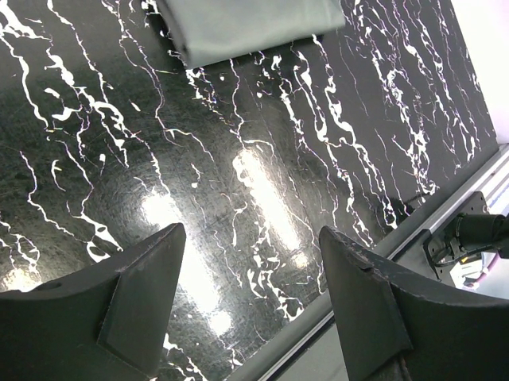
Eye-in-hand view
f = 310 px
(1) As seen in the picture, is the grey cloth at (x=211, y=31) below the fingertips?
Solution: No.
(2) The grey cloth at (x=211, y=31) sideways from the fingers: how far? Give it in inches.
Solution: Approximately 1.9 in left.
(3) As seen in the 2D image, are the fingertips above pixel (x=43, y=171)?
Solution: No.
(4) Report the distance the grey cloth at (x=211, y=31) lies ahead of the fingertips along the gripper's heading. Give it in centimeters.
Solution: The grey cloth at (x=211, y=31): 26.0 cm.
